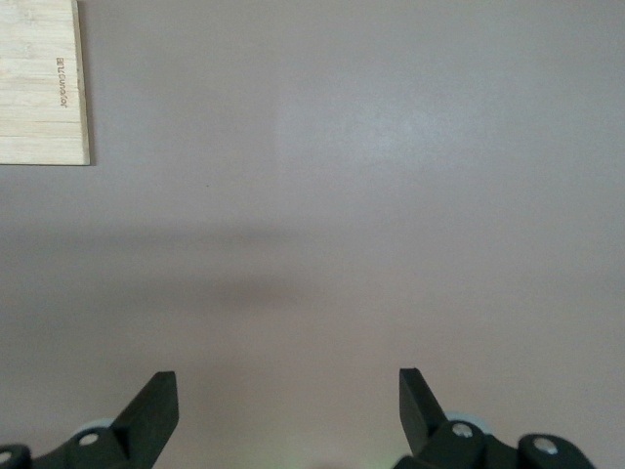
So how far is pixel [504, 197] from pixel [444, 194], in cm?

Approximately 9.4 cm

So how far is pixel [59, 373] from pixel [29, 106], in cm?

Approximately 44.8 cm

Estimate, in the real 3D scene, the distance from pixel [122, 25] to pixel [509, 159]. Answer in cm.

Approximately 62.2 cm

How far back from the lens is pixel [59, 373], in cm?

Approximately 65.7 cm

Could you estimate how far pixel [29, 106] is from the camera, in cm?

Approximately 56.4 cm

